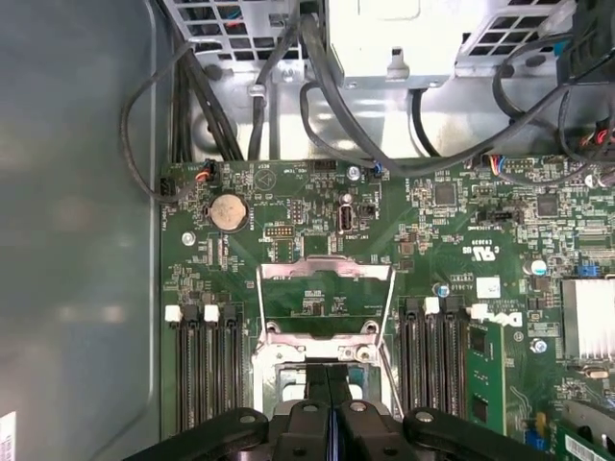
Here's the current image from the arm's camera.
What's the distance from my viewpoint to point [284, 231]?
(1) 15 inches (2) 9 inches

(2) 9 inches

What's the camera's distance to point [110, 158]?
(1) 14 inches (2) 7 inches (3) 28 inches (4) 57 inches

(2) 7 inches

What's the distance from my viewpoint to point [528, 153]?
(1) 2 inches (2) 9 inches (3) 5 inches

(2) 9 inches

